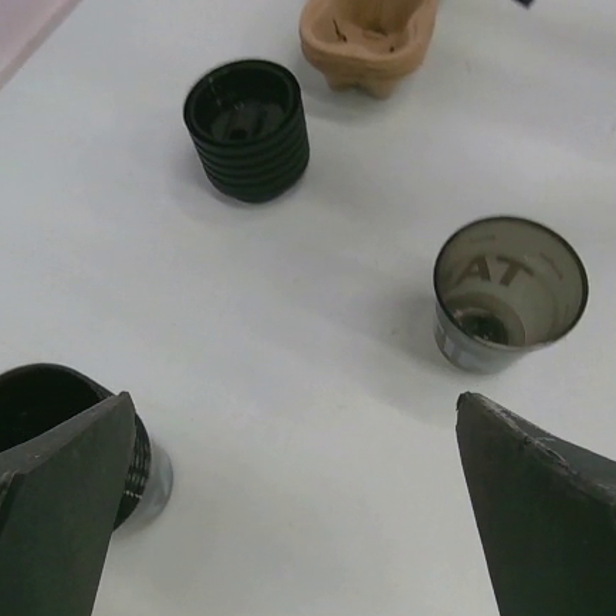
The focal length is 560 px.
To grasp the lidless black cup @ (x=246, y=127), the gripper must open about 84 millimeters.
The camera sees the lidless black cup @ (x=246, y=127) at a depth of 421 millimeters.
